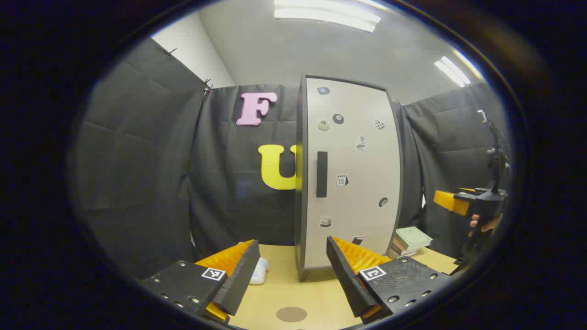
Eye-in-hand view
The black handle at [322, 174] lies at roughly 455 millimeters from the camera.
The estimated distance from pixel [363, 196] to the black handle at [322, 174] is 196 millimeters.
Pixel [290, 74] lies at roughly 2056 millimeters from the camera.
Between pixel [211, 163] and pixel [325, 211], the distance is 833 millimeters.
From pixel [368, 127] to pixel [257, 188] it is 768 millimeters.
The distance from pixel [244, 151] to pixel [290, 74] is 2016 millimeters.
